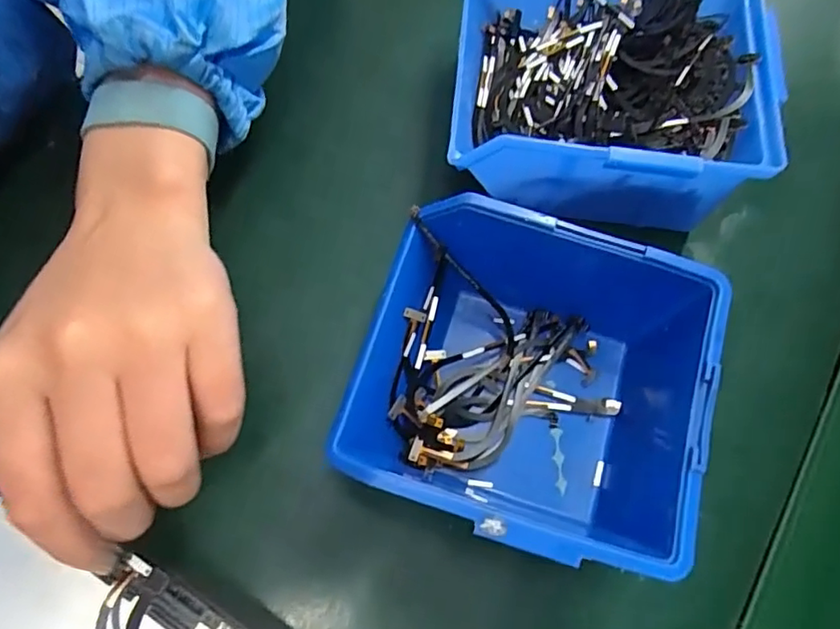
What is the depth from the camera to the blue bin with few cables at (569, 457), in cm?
23.9
